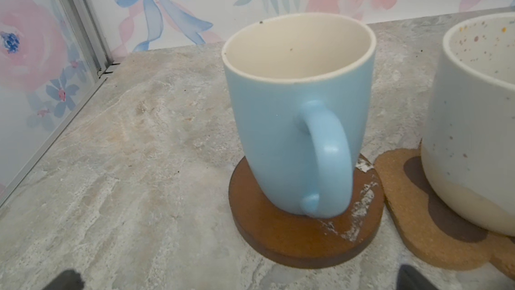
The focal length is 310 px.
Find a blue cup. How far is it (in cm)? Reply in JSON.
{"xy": [299, 60], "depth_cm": 21.3}
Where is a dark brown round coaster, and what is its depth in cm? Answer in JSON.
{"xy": [302, 242], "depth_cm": 19.2}
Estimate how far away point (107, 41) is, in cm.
55.6
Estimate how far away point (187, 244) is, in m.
0.217
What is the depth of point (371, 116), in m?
0.293
